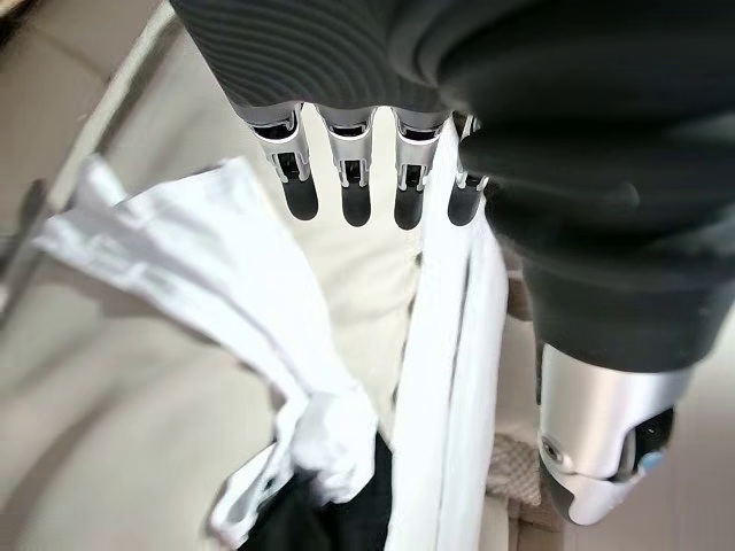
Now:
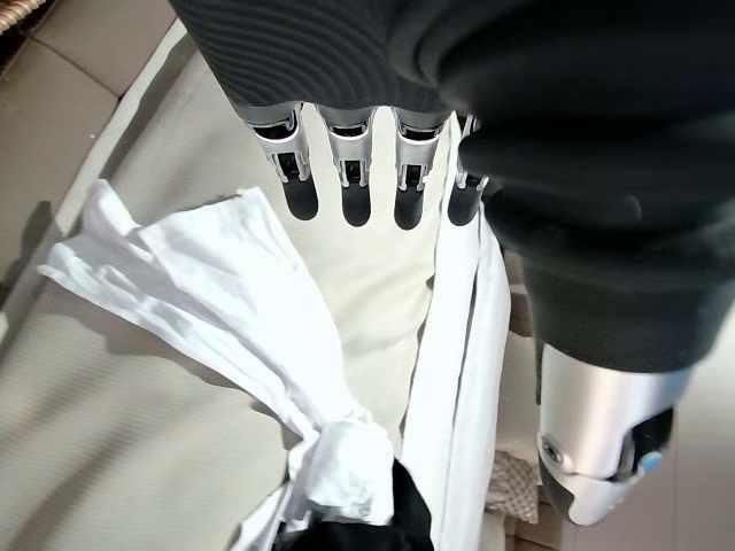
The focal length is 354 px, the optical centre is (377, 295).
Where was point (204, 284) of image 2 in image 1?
[190, 250]
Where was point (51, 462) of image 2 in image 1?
[49, 416]
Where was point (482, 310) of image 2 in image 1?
[477, 293]
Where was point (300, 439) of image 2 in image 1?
[285, 400]
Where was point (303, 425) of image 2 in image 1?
[290, 387]
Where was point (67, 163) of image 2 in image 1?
[59, 142]
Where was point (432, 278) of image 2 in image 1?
[419, 255]
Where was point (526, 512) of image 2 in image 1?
[529, 494]
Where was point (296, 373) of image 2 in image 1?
[282, 337]
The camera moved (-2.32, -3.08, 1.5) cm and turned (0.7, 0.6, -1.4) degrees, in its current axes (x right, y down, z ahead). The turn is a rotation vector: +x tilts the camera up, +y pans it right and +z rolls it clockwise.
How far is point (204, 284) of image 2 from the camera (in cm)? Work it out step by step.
In image 1: (190, 250)
Lens distortion: small
With the camera's turn undone = (190, 250) rotated by (-0.7, -0.6, 1.4) degrees = (187, 250)
Disparity in y = 250 - 284 = -34 px
Pixels from centre = 250 - 295 = -45 px
Depth = (focal length * move down - pixels from centre * move ahead) / disparity = (354 * (-3.08) - (-45) * 1.5) / (-34) = (-1090.32 - (-67.5)) / (-34) = -1022.82 / (-34) = 30.1 cm
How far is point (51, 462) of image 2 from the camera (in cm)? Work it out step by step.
In image 1: (49, 416)
Lens distortion: small
With the camera's turn undone = (49, 416) rotated by (-0.7, -0.6, 1.4) degrees = (38, 414)
Disparity in y = 414 - 462 = -48 px
Pixels from centre = 414 - 295 = 119 px
Depth = (focal length * move down - pixels from centre * move ahead) / disparity = (354 * (-3.08) - 119 * 1.5) / (-48) = (-1090.32 - 178.5) / (-48) = -1268.82 / (-48) = 26.4 cm
